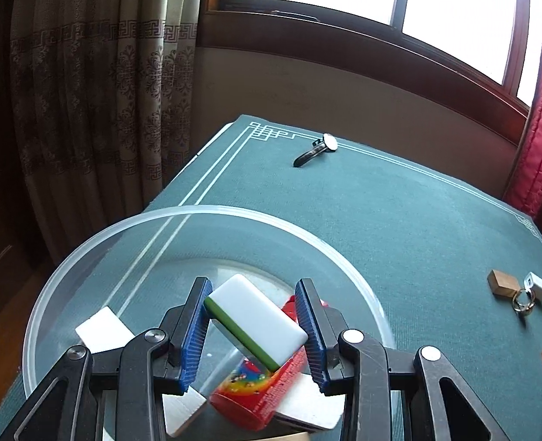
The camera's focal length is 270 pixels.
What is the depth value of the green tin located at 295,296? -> Not in view.
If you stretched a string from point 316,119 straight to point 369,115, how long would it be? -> 150 mm.
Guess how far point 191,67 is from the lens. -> 631 mm.
